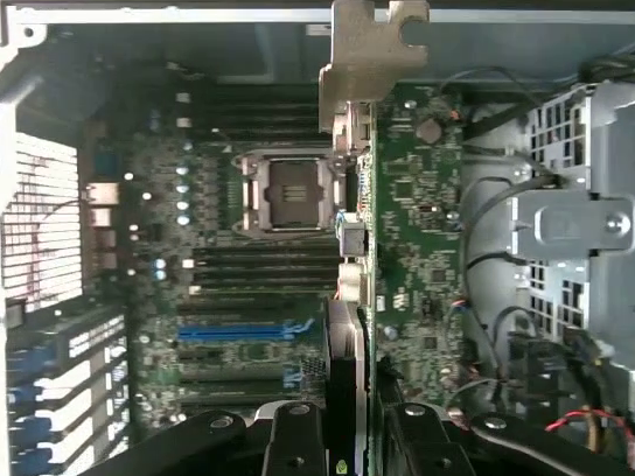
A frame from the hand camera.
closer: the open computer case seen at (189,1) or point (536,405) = open computer case seen at (189,1)
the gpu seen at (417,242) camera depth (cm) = 39
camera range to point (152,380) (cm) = 40
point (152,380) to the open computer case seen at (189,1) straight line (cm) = 30
